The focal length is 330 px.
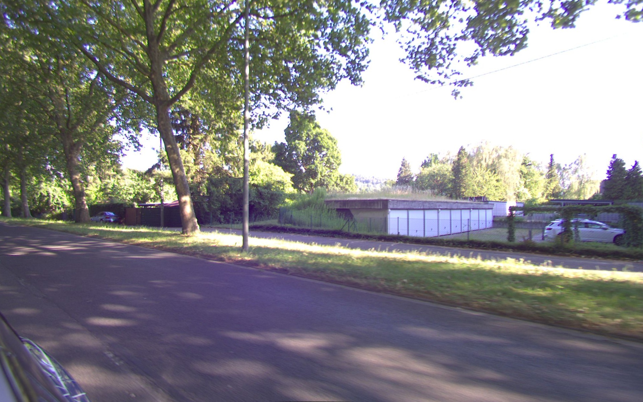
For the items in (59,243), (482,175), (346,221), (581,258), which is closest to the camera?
(581,258)

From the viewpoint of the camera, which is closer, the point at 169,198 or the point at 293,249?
the point at 293,249

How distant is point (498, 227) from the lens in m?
38.9

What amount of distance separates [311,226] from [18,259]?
12.3 m

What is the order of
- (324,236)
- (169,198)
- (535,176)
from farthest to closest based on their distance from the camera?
(535,176) > (169,198) > (324,236)

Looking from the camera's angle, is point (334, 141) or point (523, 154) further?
point (523, 154)

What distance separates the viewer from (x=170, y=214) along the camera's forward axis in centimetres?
2859

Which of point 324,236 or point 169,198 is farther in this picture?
point 169,198

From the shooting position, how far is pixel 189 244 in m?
11.5

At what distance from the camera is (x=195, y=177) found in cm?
2503

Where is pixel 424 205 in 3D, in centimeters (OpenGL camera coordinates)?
(796, -40, -2472)

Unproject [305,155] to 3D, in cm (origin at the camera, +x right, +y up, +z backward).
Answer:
(-150, 616, -4792)

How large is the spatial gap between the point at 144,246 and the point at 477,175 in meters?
63.7

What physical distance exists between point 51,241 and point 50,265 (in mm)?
7710

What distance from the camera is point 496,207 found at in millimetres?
42623

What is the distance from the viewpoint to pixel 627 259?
9.95m

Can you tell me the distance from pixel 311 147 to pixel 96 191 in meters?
31.6

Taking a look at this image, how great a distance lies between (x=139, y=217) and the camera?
32831 millimetres

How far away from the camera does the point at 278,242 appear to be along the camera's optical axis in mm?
13609

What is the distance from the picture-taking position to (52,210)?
164 ft

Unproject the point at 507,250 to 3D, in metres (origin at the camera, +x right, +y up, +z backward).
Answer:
(6.89, -1.77, -12.04)

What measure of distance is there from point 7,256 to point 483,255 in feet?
49.1

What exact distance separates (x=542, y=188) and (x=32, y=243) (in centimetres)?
8985
